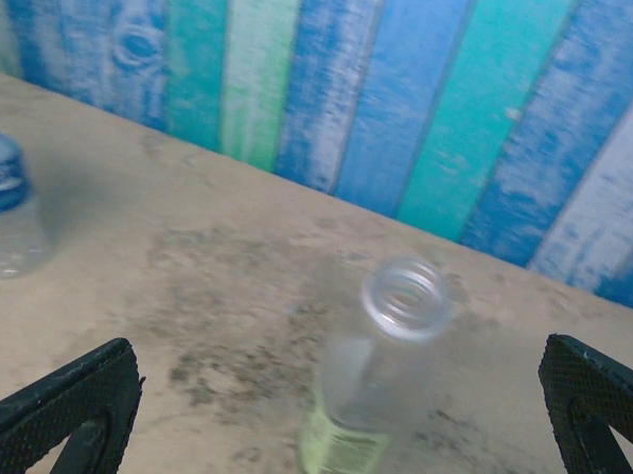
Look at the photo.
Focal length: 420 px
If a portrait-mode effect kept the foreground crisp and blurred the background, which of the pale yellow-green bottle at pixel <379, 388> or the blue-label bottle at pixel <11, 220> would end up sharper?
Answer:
The pale yellow-green bottle
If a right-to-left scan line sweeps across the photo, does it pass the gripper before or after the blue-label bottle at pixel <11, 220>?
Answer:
Before
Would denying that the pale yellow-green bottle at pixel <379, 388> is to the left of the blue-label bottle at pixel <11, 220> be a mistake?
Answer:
No
